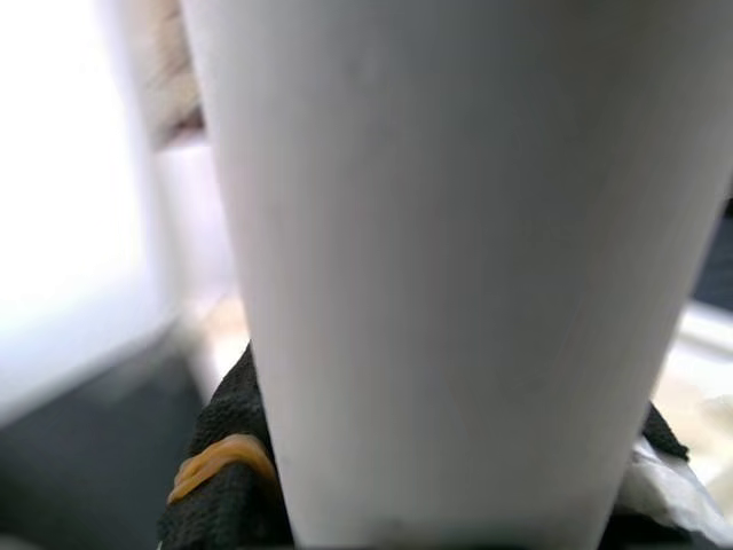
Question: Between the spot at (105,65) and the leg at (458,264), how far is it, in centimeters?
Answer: 90.3cm

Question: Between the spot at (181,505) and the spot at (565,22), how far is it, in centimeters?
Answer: 6.6cm

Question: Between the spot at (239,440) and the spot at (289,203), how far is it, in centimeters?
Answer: 3.3cm

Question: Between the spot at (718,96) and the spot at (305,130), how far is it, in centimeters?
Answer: 3.7cm

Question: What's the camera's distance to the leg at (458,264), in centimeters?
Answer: 4.5cm

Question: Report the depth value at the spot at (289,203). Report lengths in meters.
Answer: 0.048m

